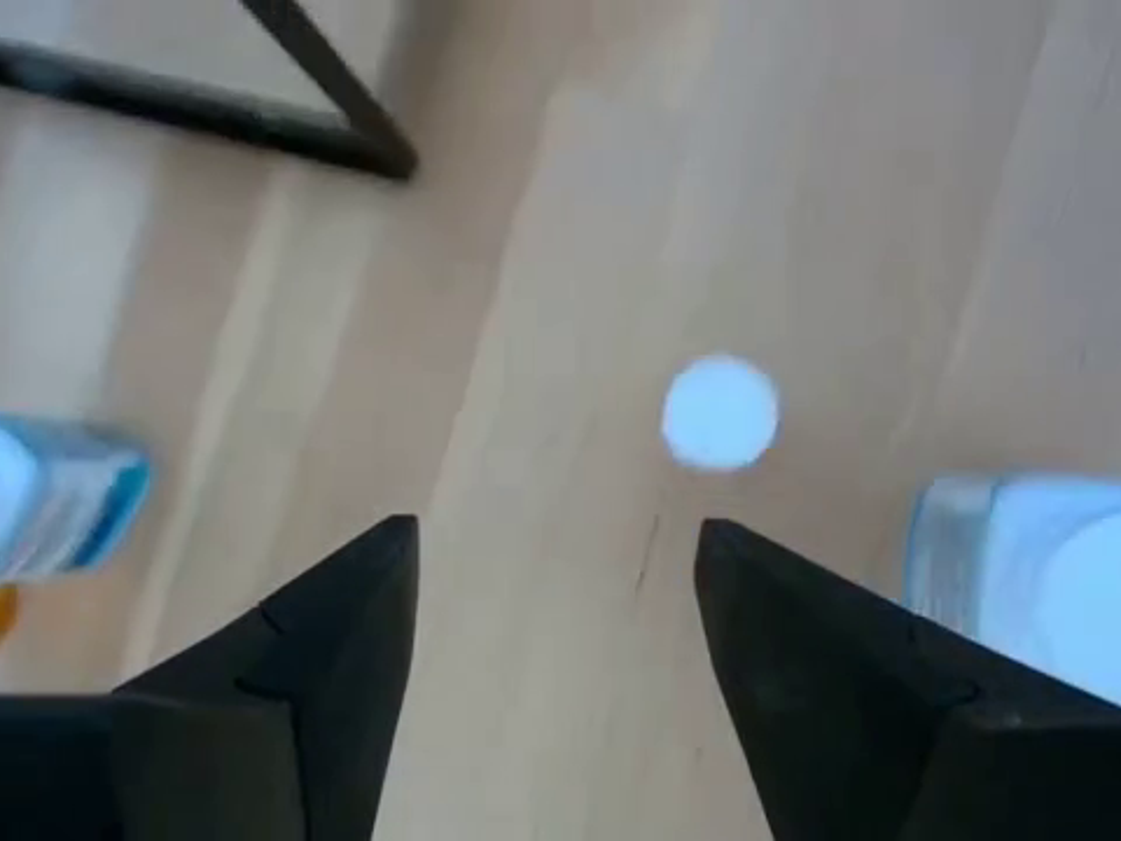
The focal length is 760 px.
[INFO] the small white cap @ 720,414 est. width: 27 millimeters
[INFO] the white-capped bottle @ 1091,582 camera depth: 142 millimeters
